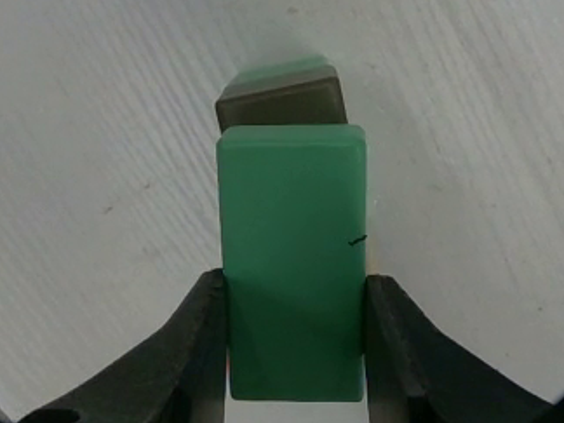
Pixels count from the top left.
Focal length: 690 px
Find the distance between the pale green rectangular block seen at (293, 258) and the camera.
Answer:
approximately 14.0 cm
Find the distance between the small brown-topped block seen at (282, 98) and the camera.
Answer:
approximately 15.2 cm
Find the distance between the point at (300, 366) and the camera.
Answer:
approximately 14.7 cm
